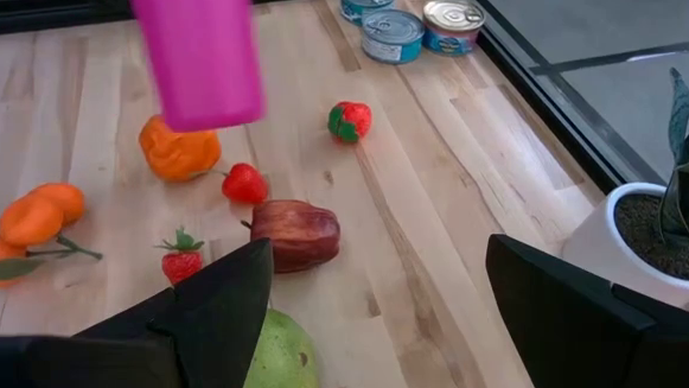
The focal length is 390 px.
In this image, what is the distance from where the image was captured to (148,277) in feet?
1.118

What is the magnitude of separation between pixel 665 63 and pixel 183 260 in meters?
2.629

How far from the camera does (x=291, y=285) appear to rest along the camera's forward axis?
1.114 feet

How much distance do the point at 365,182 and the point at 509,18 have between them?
2312mm

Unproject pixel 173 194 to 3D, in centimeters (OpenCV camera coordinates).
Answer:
(-17.2, 0.0, 39.3)

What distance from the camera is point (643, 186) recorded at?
316 mm

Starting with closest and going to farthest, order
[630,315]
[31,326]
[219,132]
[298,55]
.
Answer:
[630,315], [31,326], [219,132], [298,55]

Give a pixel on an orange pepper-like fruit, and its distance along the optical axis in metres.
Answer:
(178, 148), 0.362 metres

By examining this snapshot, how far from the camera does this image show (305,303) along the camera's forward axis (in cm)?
33.0

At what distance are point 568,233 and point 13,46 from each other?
729 mm

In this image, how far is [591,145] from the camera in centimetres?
42.3

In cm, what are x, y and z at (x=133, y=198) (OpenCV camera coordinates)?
(-21.1, 0.5, 38.9)

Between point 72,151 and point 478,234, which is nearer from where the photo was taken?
point 478,234

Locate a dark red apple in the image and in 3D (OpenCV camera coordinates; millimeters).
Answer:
(297, 233), at (-37, 31, 307)

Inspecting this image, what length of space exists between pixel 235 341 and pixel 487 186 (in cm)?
37.2

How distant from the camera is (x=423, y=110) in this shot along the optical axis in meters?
0.473

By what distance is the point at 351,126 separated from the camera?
0.412m

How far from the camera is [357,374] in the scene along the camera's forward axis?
0.978 ft

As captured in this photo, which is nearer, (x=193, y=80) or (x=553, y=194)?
(x=193, y=80)
